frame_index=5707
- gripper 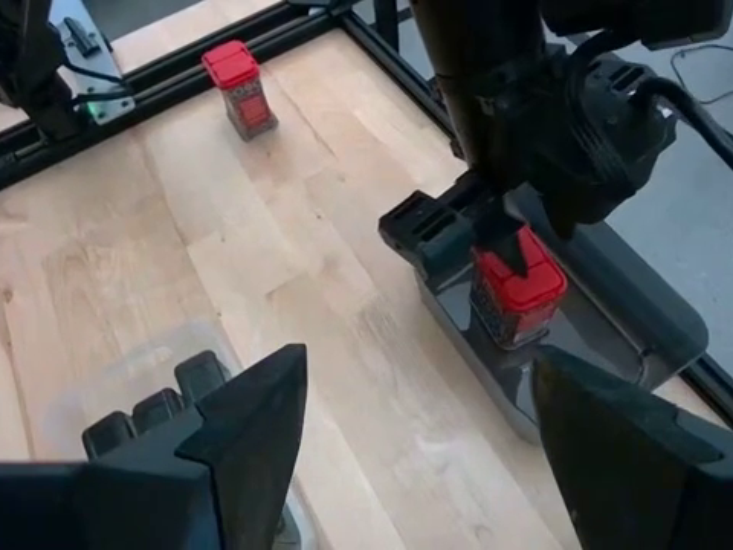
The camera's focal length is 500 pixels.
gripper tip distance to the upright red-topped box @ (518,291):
25.6 centimeters
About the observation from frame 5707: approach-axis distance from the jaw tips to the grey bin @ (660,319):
22.9 centimeters
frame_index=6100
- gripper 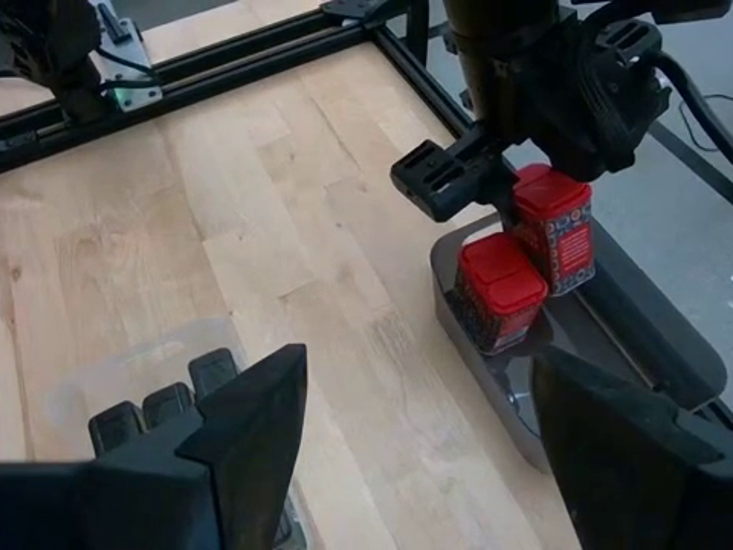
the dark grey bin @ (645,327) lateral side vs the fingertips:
right
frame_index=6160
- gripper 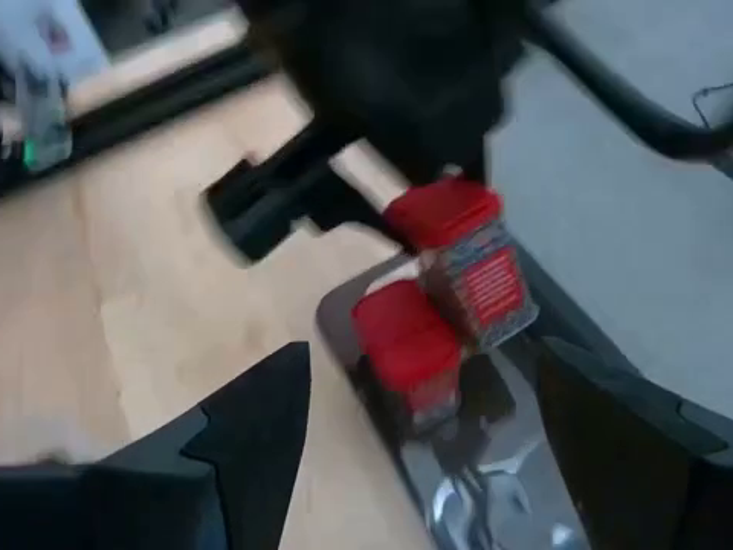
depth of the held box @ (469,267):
24.6 centimeters
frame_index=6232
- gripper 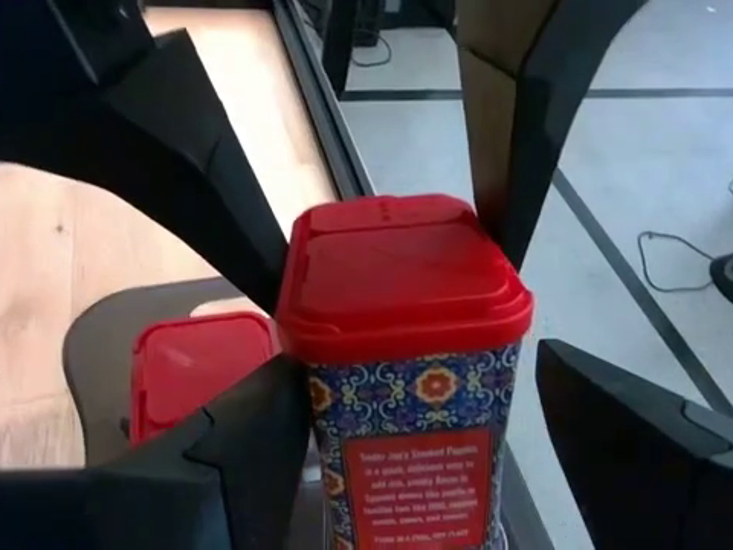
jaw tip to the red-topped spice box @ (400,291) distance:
2.8 centimeters
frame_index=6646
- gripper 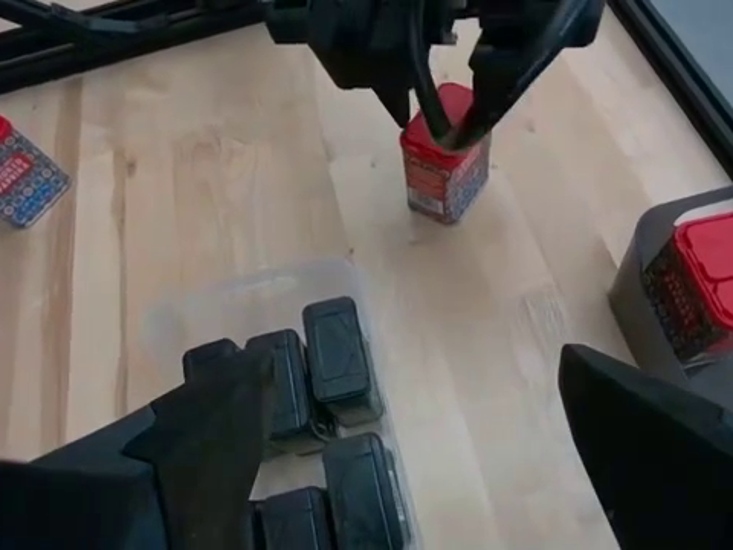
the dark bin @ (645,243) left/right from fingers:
right by 15.0 centimeters
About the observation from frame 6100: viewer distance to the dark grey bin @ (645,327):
39.7 centimeters
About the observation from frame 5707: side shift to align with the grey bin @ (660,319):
right by 19.7 centimeters
